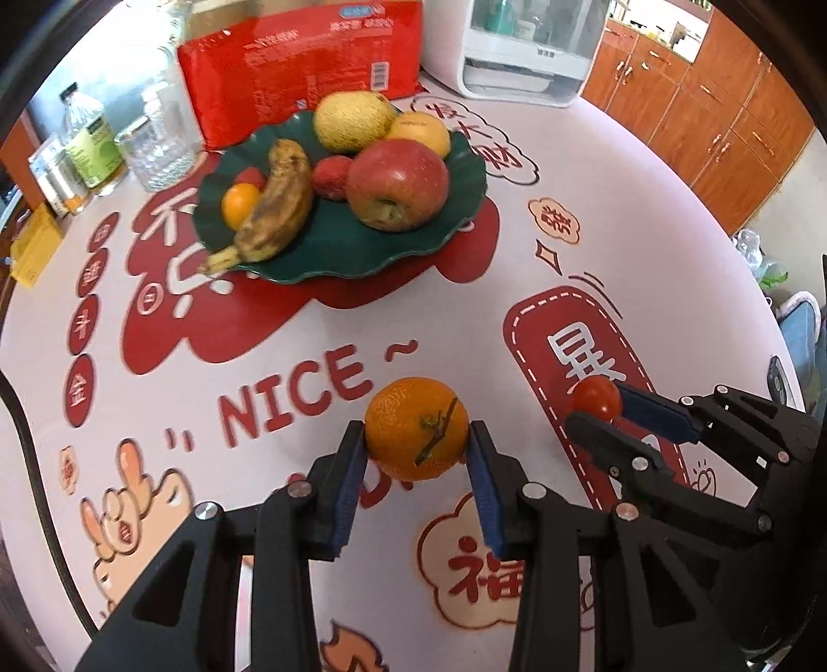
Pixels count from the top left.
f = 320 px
### If the image centre were the origin and the x-axis pointed left, would the spotted banana's x value be positive or negative?
a: positive b: negative
a

### If the robot grabbed the orange tangerine located at 416,435 when it meant to grab the spotted banana, did it err to the left or right?
a: left b: right
b

### If detections are sorted by top-left-origin y in descending order, which comes first, the orange tangerine located at 416,435 or the red apple?
a: the orange tangerine b: the red apple
a

### Reading the picture upward from its lower edge, which comes last, the red apple or the orange tangerine located at 416,435?
a: the red apple b: the orange tangerine
a

